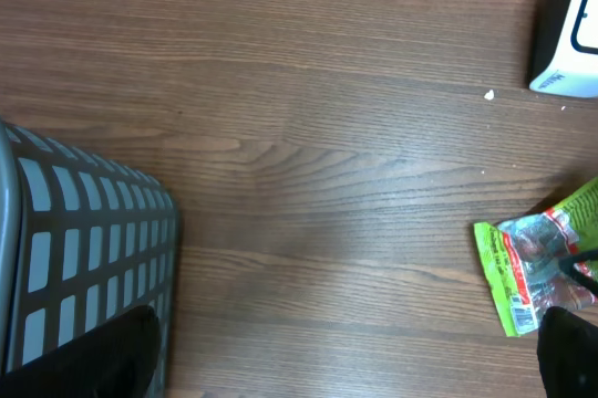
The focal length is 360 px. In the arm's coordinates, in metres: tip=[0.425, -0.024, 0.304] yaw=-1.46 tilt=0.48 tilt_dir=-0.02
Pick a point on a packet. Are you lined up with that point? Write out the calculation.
Packet: pixel (523, 244)
Where the gripper would land: (324, 235)
Error right in the picture ≈ 0.222 m
Error up in the picture ≈ -0.008 m
Picture right, in the arm's axes = (cos(yaw), sin(yaw)) = (cos(-1.46), sin(-1.46)) = (0.111, -0.994)
Picture up, in the arm's axes = (-sin(yaw), cos(yaw)) = (0.994, 0.111)
Move = error right · picture right + error up · picture up = 0.222 · (0.111, -0.994) + (-0.008) · (0.994, 0.111) = (0.017, -0.222) m
Target = tip + move = (0.425, -0.024) + (0.017, -0.222) = (0.442, -0.246) m
Length of the move = √(0.017² + (-0.222)²) = 0.223 m
Lined up (within 0.02 m)? 0.223 ≥ 0.02, so no
